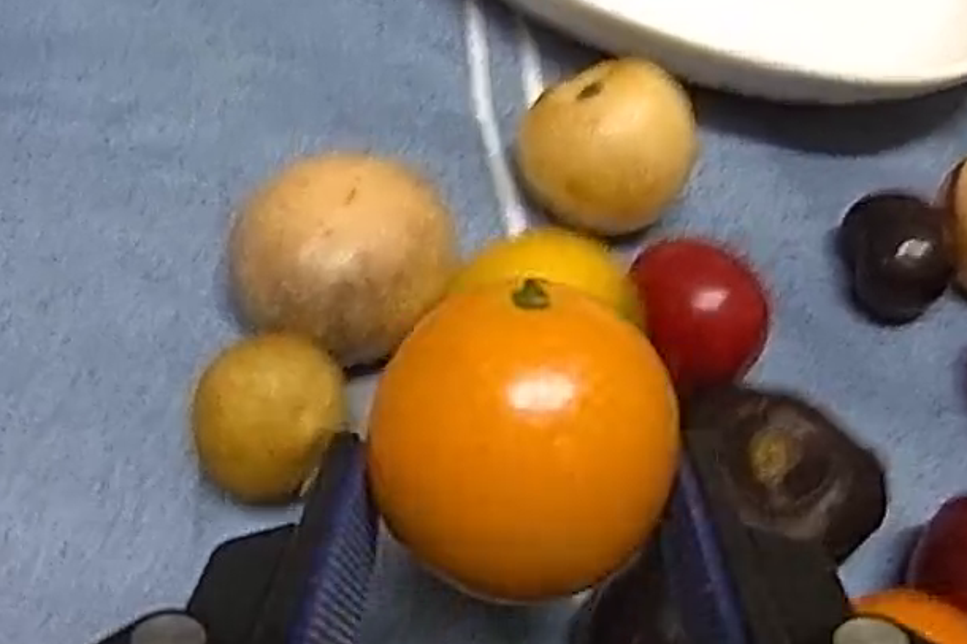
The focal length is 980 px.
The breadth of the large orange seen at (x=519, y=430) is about 3.5 cm.
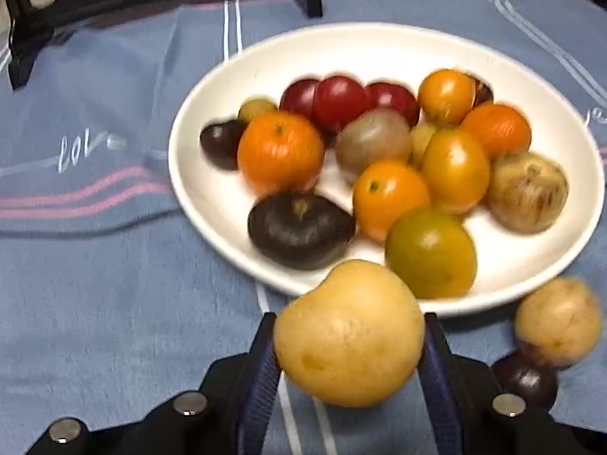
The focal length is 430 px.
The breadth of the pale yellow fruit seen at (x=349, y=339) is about 3.6 cm.
